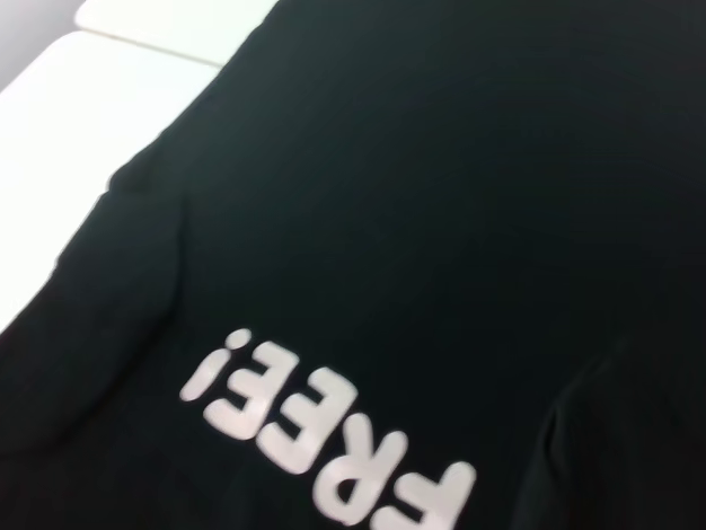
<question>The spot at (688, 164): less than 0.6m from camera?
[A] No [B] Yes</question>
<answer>[B] Yes</answer>
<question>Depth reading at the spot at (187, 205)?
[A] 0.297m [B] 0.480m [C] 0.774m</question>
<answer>[B] 0.480m</answer>
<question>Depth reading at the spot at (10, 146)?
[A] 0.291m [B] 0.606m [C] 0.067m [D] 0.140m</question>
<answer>[B] 0.606m</answer>
